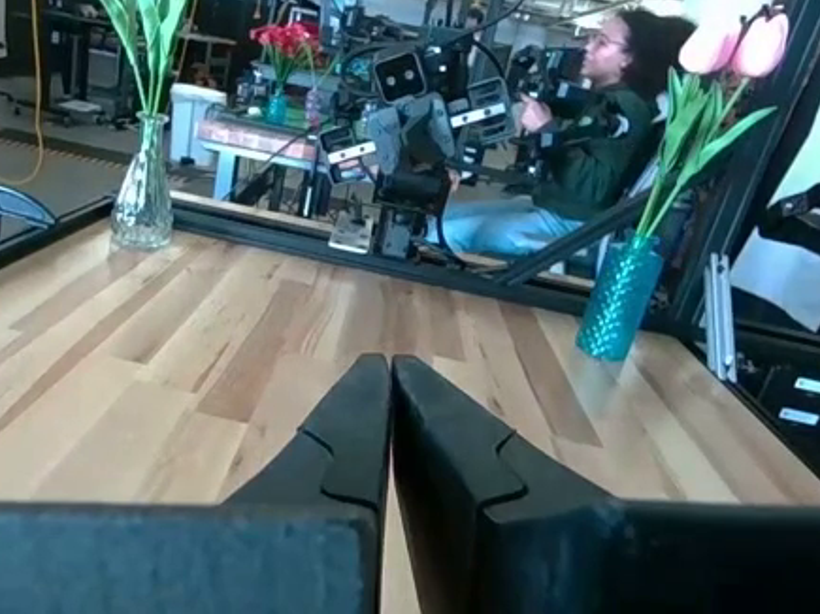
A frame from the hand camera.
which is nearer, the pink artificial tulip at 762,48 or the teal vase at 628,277 The pink artificial tulip.
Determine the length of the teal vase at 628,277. Around 13.2 centimetres.
